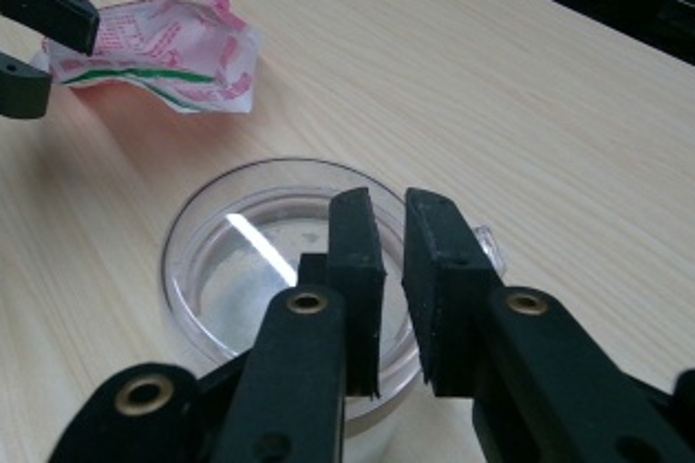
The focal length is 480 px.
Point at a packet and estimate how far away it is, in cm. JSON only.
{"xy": [175, 45], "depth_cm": 30.0}
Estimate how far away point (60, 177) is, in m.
0.286
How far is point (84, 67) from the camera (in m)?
0.239
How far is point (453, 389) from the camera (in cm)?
7.8
